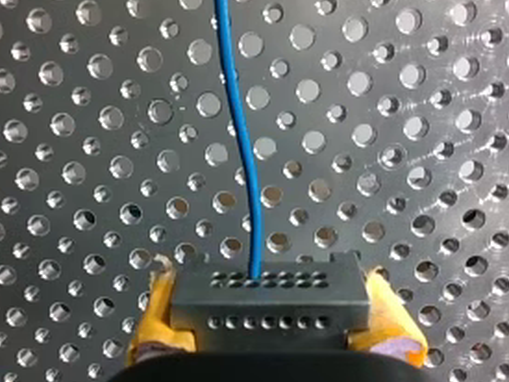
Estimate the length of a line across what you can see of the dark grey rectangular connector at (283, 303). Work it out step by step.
True span ≈ 4.2 cm
Opposite edges: (170, 310), (368, 299)
Span in pixels = √((368 − 170)² + (310 − 299)²) = 198 px
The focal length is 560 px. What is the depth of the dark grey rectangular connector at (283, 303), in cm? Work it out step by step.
Distance from the camera = focal length × true span / span in pixels = 560 × 4.2 / 198 = 11.9 cm
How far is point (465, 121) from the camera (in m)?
0.22
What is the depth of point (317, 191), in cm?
22.9
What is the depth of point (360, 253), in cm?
23.7
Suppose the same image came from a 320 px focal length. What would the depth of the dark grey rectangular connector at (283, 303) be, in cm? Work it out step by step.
Distance from the camera = focal length × true span / span in pixels = 320 × 4.2 / 198 = 6.8 cm
